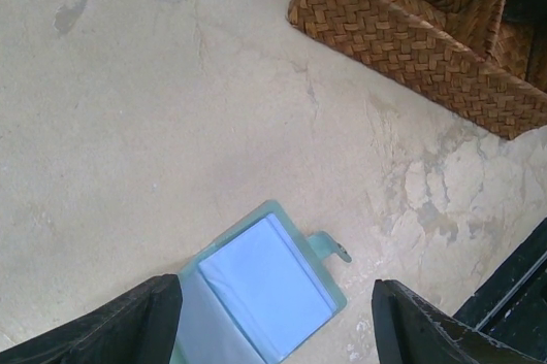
Do we move right or left to line up with the basket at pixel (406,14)?
=> Right
Question for the scene: gripper goes 12cm ahead in its facing direction — is the basket still beyond it? Write 1 for yes and 0 for no.
=> 1
